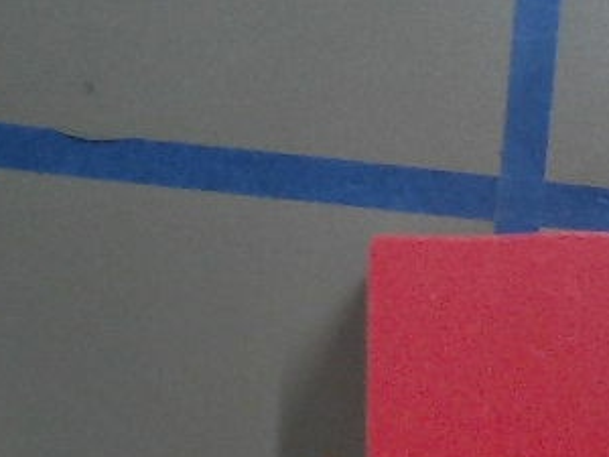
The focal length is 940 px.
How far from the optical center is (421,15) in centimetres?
20.8

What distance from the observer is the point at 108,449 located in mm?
211

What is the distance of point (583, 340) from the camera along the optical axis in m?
0.150

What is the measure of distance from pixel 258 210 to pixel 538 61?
70 mm

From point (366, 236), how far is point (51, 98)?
3.00 inches

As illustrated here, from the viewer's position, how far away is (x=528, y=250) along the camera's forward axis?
15.2 cm

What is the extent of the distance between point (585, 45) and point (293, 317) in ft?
0.289

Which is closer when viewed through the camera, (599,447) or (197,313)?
(599,447)

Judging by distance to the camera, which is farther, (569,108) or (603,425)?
(569,108)

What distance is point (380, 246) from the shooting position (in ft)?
0.513

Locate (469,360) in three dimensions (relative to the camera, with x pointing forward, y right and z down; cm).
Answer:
(15.2, 2.7, 2.2)

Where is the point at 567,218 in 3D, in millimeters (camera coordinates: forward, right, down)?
(201, 57, -2)

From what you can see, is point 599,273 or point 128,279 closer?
point 599,273

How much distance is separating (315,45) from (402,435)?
96 mm

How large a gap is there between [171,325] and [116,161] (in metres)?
0.038

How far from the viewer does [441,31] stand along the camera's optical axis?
0.681 ft

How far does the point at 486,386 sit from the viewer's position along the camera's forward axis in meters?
0.152

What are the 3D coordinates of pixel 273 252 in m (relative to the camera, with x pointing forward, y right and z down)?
(0.209, -0.007, 0.005)

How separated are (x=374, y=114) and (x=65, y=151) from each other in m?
0.069

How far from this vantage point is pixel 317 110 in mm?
210

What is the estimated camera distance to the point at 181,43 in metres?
0.215
